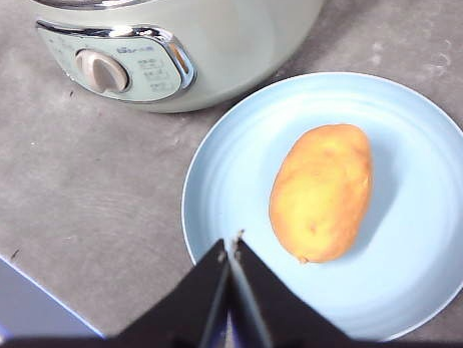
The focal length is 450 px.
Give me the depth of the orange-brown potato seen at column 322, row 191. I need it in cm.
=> 26.9 cm
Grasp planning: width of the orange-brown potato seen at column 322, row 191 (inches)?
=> 2.4 in
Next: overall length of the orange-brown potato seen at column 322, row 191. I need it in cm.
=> 8.8 cm
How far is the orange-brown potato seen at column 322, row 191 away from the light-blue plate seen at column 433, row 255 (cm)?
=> 8.8 cm
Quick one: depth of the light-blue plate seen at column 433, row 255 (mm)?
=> 289 mm
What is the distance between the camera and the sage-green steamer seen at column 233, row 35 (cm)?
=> 31.4 cm
